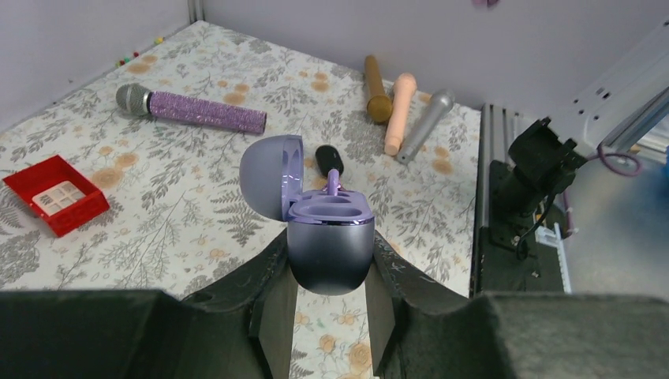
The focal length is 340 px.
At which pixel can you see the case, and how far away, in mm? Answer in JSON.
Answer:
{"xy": [329, 238], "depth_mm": 94}

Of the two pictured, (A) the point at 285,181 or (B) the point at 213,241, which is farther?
(B) the point at 213,241

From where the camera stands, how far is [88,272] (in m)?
0.382

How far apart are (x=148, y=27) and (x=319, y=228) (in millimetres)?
817

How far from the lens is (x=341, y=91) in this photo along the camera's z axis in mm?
715

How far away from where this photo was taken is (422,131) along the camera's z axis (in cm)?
61.7

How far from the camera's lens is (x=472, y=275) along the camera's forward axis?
1.555 ft

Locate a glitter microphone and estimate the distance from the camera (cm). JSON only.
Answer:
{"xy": [197, 110], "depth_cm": 55.1}

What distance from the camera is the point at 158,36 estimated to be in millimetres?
750

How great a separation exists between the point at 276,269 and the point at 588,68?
0.841 m

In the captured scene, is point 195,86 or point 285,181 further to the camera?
point 195,86

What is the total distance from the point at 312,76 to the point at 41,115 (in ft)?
1.576

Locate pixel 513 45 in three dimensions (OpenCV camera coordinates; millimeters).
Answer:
(365, -303, 689)

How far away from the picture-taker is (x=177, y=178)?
49.3 centimetres

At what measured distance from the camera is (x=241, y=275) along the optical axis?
3.53 inches

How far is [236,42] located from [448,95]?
1.622ft

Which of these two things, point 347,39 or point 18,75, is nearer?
point 18,75

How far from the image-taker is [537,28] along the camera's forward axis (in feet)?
2.153

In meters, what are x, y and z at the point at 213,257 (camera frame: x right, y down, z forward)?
(-0.152, 0.080, 0.420)
